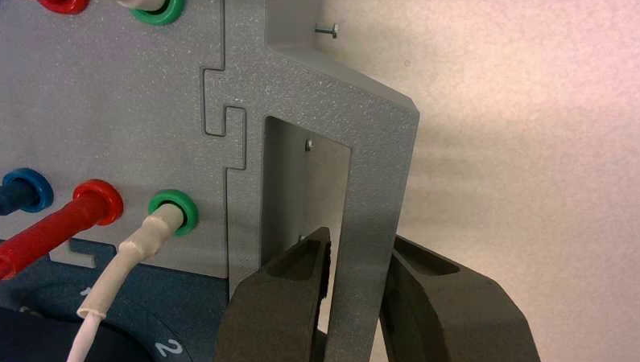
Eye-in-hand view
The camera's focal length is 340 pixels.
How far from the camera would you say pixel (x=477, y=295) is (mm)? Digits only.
76
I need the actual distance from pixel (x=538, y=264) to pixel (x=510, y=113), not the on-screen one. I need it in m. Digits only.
0.088
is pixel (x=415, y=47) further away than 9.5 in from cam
No.
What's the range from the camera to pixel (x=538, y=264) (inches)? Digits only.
7.3
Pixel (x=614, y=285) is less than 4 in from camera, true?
No.
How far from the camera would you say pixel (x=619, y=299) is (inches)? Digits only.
7.3
